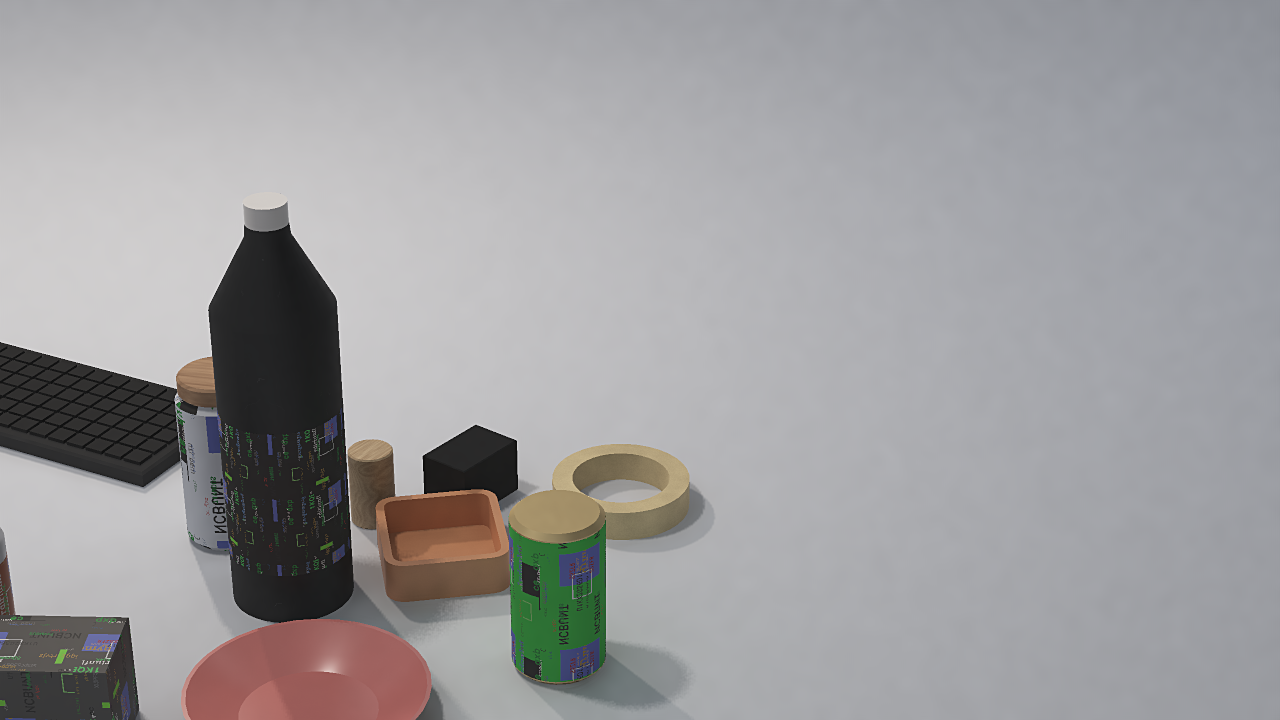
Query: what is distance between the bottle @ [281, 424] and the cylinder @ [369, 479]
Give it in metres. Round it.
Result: 0.2
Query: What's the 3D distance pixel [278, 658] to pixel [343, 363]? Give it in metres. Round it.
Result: 0.5
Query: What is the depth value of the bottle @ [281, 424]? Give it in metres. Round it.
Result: 1.6
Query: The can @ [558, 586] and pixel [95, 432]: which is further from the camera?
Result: pixel [95, 432]
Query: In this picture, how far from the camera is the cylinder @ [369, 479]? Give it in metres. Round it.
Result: 1.8
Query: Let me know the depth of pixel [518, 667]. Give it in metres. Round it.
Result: 1.6
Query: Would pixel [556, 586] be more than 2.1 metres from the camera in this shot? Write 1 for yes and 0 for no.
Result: 0
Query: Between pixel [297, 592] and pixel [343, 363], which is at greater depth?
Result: pixel [343, 363]
